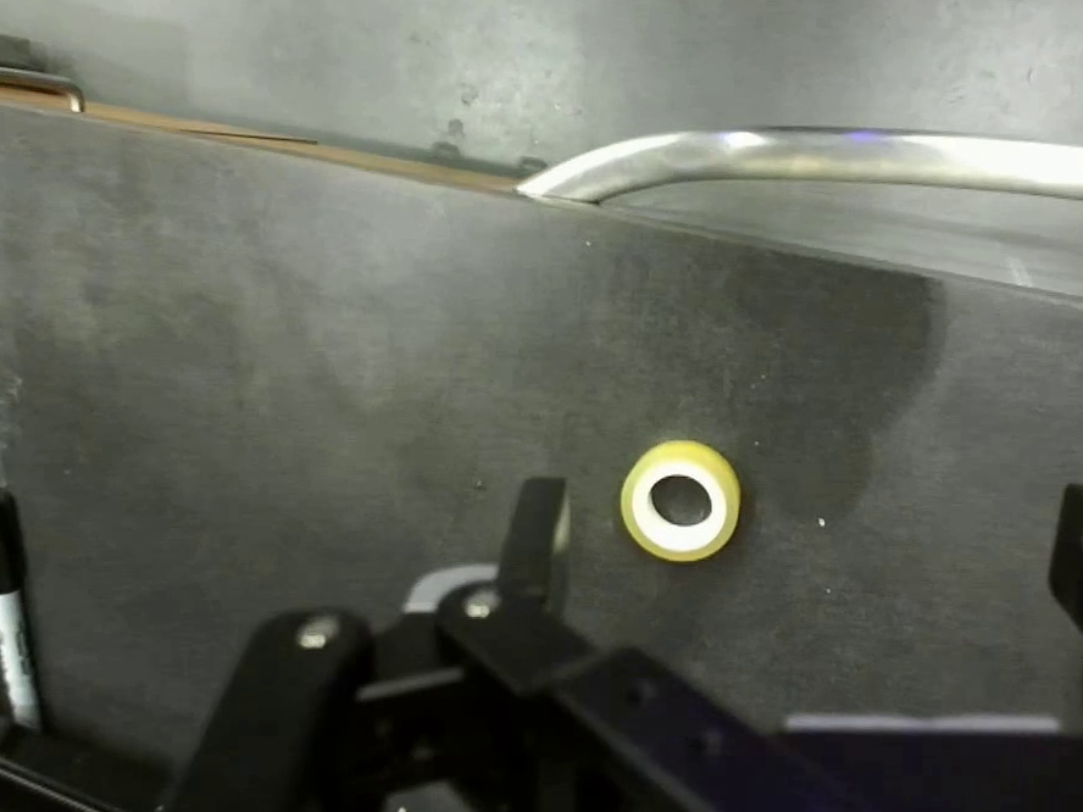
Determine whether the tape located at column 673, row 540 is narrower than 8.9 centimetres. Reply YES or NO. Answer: YES
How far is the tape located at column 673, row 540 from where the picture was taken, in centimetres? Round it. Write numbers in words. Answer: thirty-five centimetres
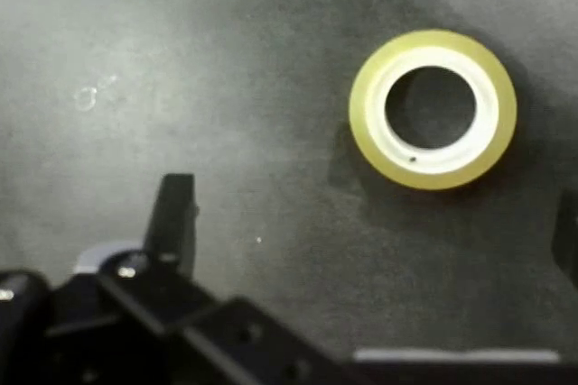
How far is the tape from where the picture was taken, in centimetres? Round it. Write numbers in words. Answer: nineteen centimetres
